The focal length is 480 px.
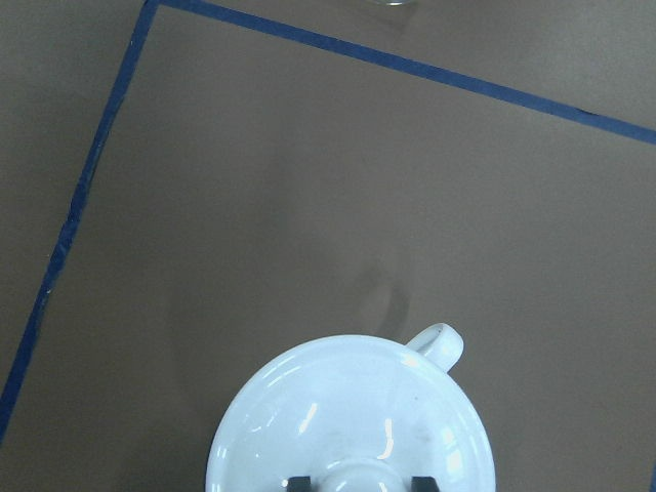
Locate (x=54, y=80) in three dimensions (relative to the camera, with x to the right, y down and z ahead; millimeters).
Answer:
(-181, -111, 314)

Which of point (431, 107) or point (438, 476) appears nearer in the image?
point (438, 476)

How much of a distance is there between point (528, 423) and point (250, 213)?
0.217m

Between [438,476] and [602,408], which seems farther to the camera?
[602,408]

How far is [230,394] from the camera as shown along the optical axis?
289 millimetres

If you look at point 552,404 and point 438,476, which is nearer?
point 438,476

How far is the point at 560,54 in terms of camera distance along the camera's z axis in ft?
1.048

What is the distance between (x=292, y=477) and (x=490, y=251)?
0.623ft

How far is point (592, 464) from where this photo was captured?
291 millimetres

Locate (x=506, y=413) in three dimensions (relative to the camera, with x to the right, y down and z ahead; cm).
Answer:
(11.0, 10.2, 29.3)

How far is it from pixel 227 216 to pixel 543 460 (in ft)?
0.812

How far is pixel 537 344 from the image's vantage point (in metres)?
0.298

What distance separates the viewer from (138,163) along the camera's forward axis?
30.6 centimetres

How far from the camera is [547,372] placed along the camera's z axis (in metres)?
0.296

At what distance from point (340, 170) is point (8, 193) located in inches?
8.40

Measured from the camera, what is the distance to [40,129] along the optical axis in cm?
31.0

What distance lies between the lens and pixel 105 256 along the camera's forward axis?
0.975 feet
